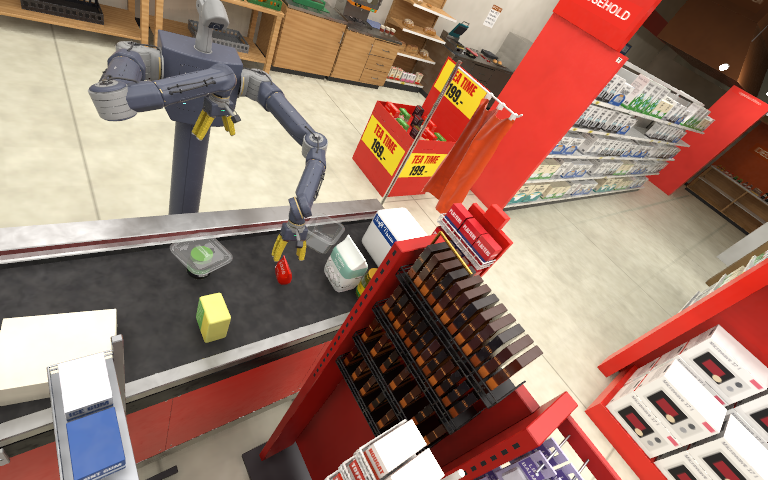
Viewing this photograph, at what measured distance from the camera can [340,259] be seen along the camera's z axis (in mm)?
1554

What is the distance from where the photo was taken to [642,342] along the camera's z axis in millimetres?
3113

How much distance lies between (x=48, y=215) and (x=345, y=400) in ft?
7.08

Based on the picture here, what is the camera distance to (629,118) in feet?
15.60

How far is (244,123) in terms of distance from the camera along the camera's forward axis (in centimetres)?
375.1

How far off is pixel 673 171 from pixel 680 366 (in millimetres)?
9027

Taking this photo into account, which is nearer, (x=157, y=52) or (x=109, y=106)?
(x=109, y=106)

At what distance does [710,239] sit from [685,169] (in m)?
2.02

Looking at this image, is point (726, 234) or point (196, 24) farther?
point (726, 234)

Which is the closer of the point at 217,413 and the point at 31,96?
the point at 217,413

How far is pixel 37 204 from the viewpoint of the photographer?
2.23 metres

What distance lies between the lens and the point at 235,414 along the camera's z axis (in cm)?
168.4

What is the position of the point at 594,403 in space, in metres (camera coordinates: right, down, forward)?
(1.694, 1.316, 2.979)

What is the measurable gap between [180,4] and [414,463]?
5.37 meters

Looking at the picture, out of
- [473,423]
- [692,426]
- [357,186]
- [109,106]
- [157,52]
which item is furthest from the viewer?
[357,186]

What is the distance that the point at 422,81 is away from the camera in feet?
22.13

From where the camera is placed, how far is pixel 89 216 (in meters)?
2.32

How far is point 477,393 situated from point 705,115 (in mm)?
8574

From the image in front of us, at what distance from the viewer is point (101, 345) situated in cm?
101.8

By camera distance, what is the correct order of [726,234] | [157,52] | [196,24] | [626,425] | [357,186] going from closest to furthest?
[157,52] < [626,425] < [357,186] < [196,24] < [726,234]

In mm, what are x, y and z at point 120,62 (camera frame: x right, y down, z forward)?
(-892, -601, 1253)

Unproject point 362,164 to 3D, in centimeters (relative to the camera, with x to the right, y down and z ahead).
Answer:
(-23.5, -82.4, 403.9)

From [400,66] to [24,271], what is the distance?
6.49 meters
